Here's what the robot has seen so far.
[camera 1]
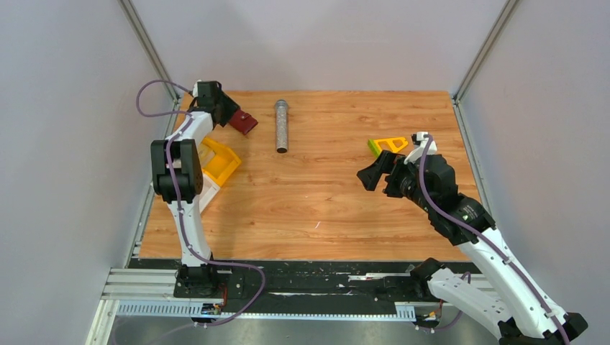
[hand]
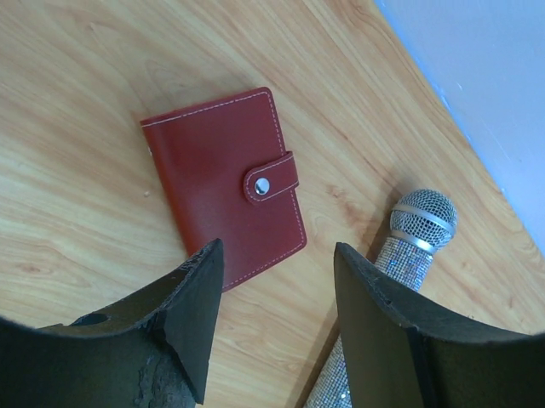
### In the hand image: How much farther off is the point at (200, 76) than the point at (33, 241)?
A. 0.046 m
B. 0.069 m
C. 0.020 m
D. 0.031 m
D. 0.031 m

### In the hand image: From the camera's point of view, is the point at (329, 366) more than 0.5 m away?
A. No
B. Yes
A. No

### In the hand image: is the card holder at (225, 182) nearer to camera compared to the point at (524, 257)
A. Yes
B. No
A. Yes

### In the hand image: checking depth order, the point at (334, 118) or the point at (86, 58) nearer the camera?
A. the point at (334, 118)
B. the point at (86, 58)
B. the point at (86, 58)

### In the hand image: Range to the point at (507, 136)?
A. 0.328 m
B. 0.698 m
A. 0.328 m

